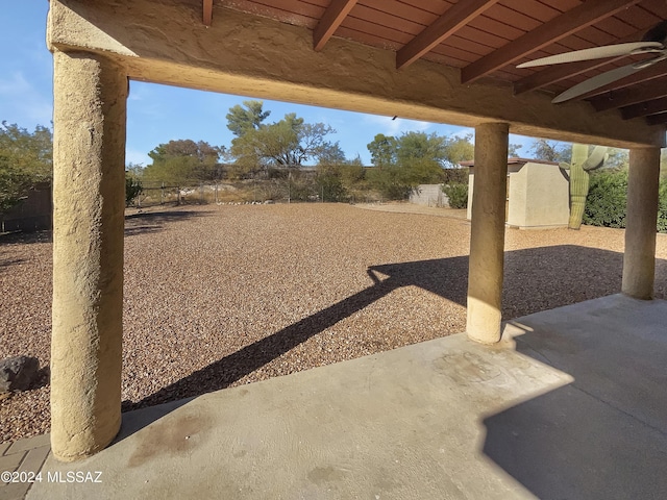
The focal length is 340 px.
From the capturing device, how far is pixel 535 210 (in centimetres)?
1281

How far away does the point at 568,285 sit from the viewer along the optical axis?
5969 millimetres

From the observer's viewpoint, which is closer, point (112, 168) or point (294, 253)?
point (112, 168)

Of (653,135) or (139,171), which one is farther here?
(139,171)

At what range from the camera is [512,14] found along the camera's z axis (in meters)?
2.19

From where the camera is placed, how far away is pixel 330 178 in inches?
1041

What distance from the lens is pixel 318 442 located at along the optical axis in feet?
7.11

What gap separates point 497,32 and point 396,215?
1505 centimetres

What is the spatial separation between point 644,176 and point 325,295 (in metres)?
4.94

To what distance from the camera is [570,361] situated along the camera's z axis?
323 cm

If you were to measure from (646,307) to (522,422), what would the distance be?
3.88m

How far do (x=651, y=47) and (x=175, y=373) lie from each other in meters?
4.11

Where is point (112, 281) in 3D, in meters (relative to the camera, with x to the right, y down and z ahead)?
(-1.32, 0.19, 2.04)

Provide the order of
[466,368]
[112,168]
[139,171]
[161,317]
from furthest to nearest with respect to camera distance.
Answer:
[139,171] > [161,317] > [466,368] > [112,168]

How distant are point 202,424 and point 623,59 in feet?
14.1

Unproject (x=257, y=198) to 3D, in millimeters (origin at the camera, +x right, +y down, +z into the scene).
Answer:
(-5532, -3777, 24938)

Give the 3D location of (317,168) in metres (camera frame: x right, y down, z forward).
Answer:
(-1.38, -6.97, 29.03)

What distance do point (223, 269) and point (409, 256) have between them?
4.43 m

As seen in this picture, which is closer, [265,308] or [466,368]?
[466,368]

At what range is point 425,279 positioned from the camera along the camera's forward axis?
251 inches

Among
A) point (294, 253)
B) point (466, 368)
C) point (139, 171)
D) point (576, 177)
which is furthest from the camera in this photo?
point (139, 171)

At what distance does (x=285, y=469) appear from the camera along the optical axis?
76.9 inches

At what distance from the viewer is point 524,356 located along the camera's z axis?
330cm
